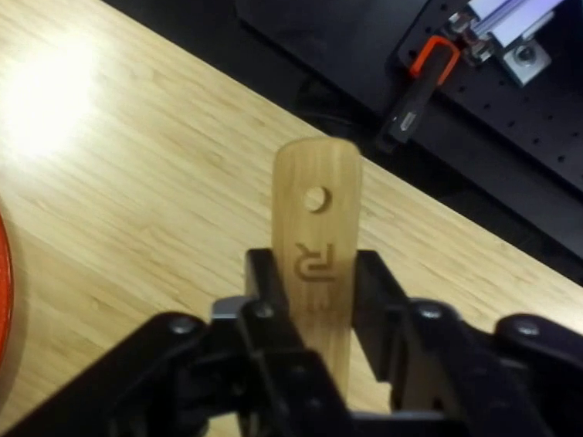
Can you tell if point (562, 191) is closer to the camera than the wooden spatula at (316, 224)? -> No.
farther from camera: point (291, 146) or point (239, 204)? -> point (239, 204)
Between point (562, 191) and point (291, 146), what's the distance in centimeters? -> 45
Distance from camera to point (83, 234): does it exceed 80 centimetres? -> No.
